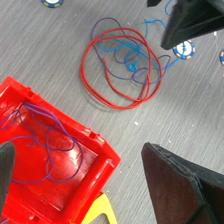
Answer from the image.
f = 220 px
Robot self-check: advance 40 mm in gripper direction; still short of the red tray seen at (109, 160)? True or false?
True
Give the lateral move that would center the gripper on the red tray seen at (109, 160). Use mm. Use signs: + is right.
34
